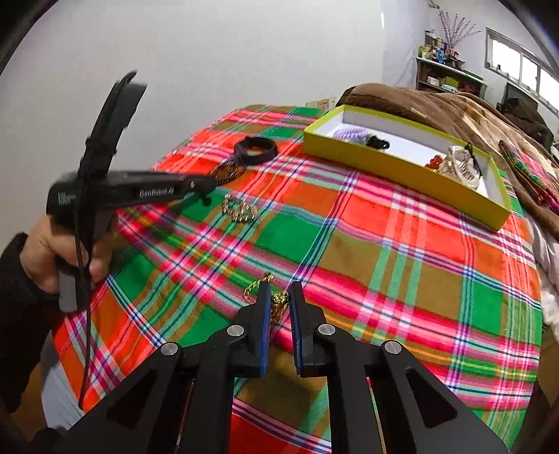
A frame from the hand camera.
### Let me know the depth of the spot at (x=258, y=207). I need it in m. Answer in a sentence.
In camera coordinates, the spot at (x=258, y=207) has a depth of 0.211 meters.

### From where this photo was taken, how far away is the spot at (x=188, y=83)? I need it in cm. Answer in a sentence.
In this image, the depth of the spot at (x=188, y=83) is roughly 65.7 centimeters.

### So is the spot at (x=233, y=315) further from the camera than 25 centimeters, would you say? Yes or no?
no

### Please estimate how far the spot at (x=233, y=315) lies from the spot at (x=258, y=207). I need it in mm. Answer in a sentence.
The vector from the spot at (x=233, y=315) to the spot at (x=258, y=207) has a length of 109 millimeters.

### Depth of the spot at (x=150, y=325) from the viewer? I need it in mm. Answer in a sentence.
The range from the camera to the spot at (x=150, y=325) is 138 millimeters.

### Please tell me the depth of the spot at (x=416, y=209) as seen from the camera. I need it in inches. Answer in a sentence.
The z-distance from the camera to the spot at (x=416, y=209) is 7.3 inches.

